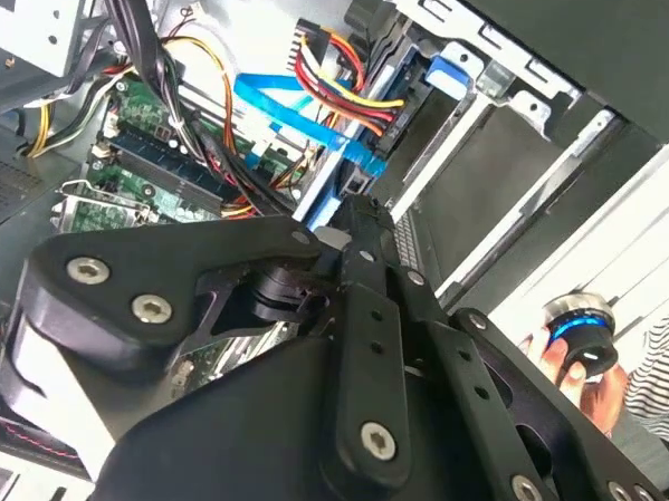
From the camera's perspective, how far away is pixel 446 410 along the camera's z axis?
0.083m

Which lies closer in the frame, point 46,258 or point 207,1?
point 46,258

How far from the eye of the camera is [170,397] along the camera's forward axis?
0.071m

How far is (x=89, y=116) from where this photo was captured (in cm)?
32.9

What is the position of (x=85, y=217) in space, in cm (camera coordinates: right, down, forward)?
(-21.6, -2.9, 38.2)

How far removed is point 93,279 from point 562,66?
0.163 meters

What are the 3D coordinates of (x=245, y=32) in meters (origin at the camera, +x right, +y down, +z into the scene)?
(-0.063, -0.154, 0.311)

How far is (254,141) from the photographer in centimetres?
30.0

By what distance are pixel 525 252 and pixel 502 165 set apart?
0.085 metres

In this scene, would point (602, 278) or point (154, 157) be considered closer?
point (154, 157)

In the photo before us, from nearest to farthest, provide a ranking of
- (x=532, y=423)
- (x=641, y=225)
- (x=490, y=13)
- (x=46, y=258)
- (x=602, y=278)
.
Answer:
(x=46, y=258) → (x=532, y=423) → (x=490, y=13) → (x=641, y=225) → (x=602, y=278)

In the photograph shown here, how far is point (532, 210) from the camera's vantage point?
7.52 inches

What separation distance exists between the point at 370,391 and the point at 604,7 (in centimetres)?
15.4

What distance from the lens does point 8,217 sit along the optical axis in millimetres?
290

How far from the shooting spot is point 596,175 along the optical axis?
0.576 feet

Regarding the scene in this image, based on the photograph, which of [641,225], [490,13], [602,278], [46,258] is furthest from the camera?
[602,278]

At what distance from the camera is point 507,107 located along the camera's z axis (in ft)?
0.957

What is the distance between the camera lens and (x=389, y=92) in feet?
0.631

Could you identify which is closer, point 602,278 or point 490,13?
point 490,13

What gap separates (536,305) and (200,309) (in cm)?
41.1

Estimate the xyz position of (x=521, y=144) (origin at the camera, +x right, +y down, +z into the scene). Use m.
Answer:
(0.106, -0.060, 0.251)

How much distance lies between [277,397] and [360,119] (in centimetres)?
14.2

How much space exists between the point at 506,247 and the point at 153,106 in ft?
0.884
